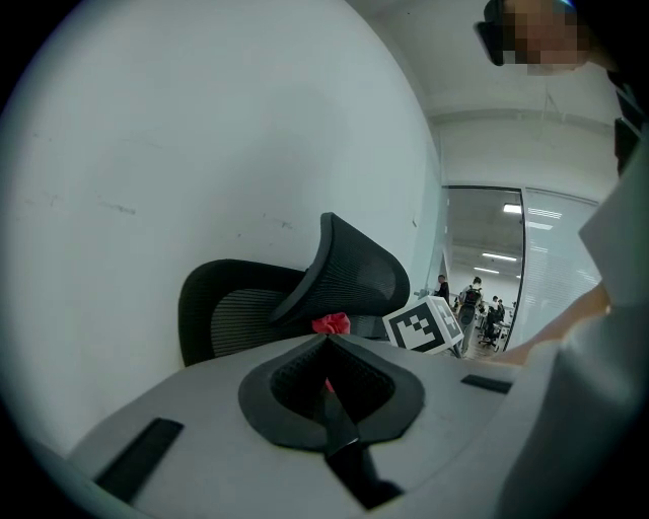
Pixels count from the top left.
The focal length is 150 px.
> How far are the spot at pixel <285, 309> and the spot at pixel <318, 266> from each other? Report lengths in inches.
roughly 2.1 in
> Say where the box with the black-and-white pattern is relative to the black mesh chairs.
The patterned box is to the right of the black mesh chairs.
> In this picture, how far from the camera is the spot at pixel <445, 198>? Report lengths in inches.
roughly 54.1 in
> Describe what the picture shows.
A fisheye view across a pale table in a white-walled office shows dark gripper fingers in front, black mesh chairs behind, a person at the right, and more people beyond a doorway.
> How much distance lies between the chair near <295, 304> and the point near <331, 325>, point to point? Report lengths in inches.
roughly 5.5 in
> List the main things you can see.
Black mesh office chairs, a pale table, a red item, a box with a black-and-white marker, a glass partition and several people.
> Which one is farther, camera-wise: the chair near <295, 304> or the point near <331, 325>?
the point near <331, 325>
